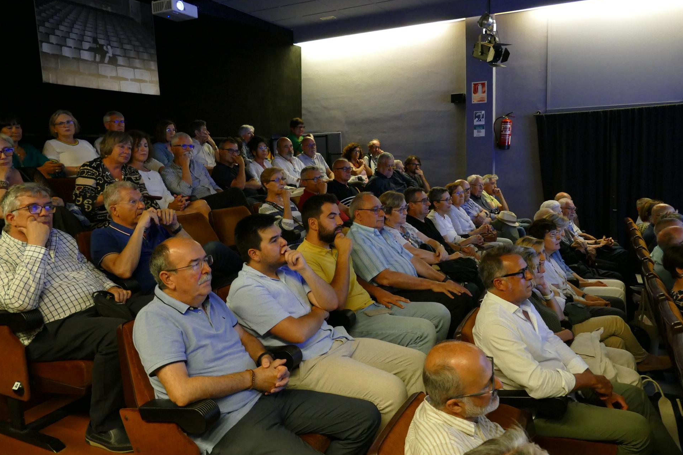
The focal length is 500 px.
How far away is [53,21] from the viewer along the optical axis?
511 cm

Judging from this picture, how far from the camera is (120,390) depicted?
7.20 ft

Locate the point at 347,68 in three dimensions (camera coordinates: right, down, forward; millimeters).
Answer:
(106, -2822, 8893)

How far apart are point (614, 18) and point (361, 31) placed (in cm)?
384

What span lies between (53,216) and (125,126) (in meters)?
3.32

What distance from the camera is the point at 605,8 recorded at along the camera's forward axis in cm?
717

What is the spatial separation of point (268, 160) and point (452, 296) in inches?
150

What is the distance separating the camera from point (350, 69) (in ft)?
29.1

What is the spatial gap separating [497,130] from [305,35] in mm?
3771

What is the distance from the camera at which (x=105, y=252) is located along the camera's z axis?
8.41ft

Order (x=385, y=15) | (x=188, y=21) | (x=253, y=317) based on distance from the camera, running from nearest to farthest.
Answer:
(x=253, y=317)
(x=188, y=21)
(x=385, y=15)

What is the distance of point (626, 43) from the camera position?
23.4 feet

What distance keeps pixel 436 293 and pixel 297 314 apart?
49.5 inches

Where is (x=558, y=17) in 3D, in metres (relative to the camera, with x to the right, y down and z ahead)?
(3.24, -3.14, 7.43)

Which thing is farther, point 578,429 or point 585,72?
point 585,72

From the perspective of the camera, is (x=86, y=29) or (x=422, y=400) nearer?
(x=422, y=400)

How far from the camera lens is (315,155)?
7263 mm

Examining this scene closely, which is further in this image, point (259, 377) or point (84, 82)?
point (84, 82)

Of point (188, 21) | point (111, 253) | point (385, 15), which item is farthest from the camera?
point (385, 15)

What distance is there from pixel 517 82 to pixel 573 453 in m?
6.97

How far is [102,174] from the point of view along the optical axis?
128 inches

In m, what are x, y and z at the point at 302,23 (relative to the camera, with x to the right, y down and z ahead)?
(-0.67, -3.52, 8.64)

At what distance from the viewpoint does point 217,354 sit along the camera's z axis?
179cm
